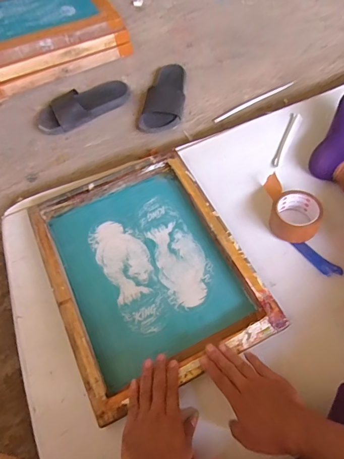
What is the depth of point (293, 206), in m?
0.724
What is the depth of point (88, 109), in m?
1.017
